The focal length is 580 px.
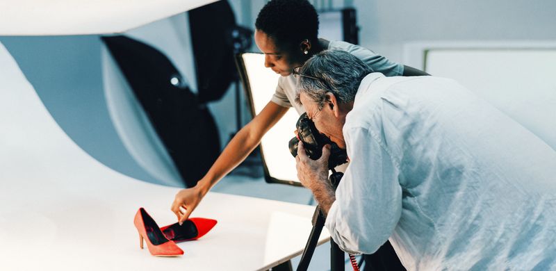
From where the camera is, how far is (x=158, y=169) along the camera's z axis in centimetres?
318

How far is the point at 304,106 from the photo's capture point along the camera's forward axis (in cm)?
111

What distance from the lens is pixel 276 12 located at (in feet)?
4.65

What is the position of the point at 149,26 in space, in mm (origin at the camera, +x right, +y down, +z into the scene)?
(-765, -646, 3420)

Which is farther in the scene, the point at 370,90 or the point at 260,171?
the point at 260,171

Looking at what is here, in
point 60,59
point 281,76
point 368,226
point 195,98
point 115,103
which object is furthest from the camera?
point 195,98

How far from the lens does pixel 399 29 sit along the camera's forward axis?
3.33 meters

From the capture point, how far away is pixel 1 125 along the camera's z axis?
6.66 feet

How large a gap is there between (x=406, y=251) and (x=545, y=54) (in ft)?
4.03

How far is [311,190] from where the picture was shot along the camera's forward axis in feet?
3.83

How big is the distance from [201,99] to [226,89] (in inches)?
10.0

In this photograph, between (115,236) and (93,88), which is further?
(93,88)

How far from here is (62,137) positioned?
2.16 metres

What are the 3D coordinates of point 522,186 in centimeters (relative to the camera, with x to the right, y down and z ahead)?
(41, 9, 97)

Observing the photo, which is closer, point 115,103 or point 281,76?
point 281,76

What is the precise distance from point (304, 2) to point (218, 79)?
2.45 m

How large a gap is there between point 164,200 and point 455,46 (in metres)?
1.22

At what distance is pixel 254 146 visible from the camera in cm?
166

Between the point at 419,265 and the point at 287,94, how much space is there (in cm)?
67

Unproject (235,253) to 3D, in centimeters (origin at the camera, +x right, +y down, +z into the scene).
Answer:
(-10, 28, 137)

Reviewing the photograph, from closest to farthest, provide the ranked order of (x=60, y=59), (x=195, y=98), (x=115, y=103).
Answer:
(x=60, y=59) < (x=115, y=103) < (x=195, y=98)

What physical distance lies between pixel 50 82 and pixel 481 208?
72.4 inches

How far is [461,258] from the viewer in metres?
0.99
